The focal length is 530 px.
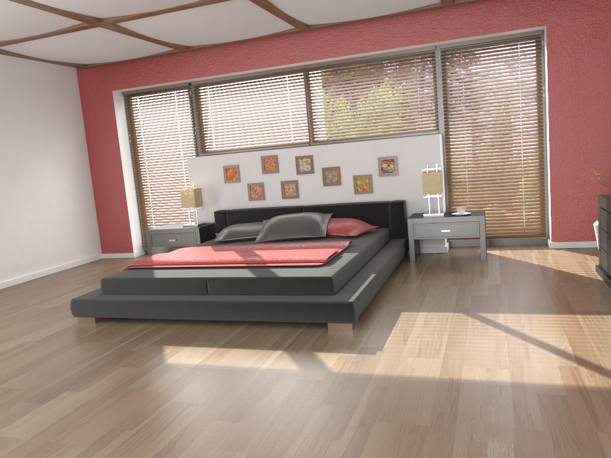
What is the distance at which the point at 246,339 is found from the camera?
3.29m

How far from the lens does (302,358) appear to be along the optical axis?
2.90 meters

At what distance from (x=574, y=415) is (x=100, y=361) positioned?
2.49 metres

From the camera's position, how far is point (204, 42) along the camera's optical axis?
5.47 meters

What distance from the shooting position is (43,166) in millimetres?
6118

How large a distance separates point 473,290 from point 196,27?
3.30m

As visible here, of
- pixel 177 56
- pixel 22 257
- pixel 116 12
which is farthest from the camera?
pixel 177 56

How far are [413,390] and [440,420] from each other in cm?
28

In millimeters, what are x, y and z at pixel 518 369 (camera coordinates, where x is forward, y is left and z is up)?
(2521, -1016, -669)

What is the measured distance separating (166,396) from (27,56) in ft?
14.7

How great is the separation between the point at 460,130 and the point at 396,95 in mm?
768

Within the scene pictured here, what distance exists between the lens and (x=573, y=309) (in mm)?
3322

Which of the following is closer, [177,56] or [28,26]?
[28,26]

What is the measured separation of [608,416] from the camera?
204 cm

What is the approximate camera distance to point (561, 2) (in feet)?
15.9

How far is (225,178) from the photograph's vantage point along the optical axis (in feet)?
20.0

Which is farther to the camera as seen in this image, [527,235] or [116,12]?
[527,235]

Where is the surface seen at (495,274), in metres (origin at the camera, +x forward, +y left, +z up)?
(4.35, -1.56, -0.38)

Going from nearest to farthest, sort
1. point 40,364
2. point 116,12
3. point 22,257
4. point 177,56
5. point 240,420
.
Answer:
point 240,420 → point 40,364 → point 116,12 → point 22,257 → point 177,56

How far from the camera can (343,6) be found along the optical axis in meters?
4.49

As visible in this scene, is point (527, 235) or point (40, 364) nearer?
point (40, 364)

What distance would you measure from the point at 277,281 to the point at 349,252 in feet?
2.84

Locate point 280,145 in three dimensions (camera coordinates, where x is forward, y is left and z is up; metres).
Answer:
(6.15, 0.29, 0.97)
